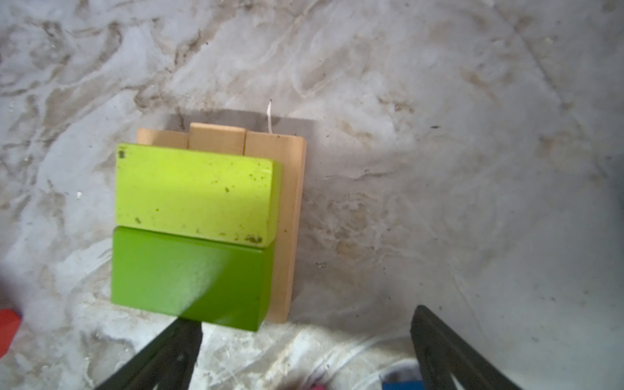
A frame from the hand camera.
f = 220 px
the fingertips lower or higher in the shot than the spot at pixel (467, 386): higher
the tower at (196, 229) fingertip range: 5.6cm
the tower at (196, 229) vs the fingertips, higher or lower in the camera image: higher
